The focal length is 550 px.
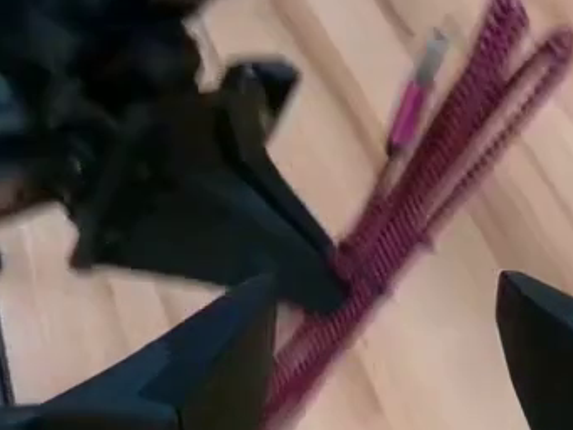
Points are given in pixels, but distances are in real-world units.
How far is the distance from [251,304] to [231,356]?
14mm

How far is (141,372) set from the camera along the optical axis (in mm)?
68

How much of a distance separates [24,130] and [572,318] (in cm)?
13.9

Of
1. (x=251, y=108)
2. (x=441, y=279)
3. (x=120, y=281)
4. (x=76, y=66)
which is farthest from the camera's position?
(x=120, y=281)

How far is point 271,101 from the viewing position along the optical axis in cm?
25.1

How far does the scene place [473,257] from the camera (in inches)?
13.21

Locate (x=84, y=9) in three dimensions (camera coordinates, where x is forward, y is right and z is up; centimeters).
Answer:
(16.6, -5.9, 6.1)

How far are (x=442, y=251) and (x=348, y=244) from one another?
0.201 meters

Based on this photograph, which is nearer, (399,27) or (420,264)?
(420,264)

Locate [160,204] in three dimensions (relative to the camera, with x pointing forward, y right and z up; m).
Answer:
(0.167, -0.037, 0.003)

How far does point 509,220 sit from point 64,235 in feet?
1.351

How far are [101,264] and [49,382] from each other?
408 millimetres

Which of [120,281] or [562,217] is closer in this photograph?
[562,217]

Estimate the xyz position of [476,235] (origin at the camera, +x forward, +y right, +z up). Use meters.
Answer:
(0.337, 0.120, -0.013)

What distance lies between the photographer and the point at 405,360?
13.66 inches

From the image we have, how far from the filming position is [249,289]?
0.319 feet

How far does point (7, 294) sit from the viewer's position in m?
0.577

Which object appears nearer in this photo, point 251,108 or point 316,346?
point 316,346

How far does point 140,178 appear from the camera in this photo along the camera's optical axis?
158 millimetres

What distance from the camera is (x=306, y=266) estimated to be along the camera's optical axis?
6.45 inches

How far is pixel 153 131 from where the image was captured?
0.151m

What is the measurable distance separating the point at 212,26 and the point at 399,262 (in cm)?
39.7

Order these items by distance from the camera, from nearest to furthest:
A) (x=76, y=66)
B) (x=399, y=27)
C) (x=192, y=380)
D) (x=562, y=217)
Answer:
1. (x=192, y=380)
2. (x=76, y=66)
3. (x=562, y=217)
4. (x=399, y=27)
